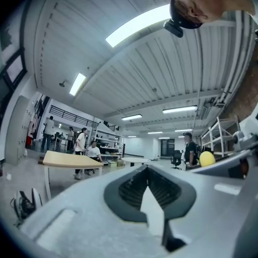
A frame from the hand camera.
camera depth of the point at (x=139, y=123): 4.49 metres.
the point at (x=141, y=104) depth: 2.68 metres.
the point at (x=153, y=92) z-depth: 1.98 metres.
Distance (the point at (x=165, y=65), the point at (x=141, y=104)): 1.61 metres.
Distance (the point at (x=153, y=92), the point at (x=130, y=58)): 1.10 metres.
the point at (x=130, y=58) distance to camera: 1.18 metres.
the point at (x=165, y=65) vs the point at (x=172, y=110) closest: The point at (x=165, y=65).
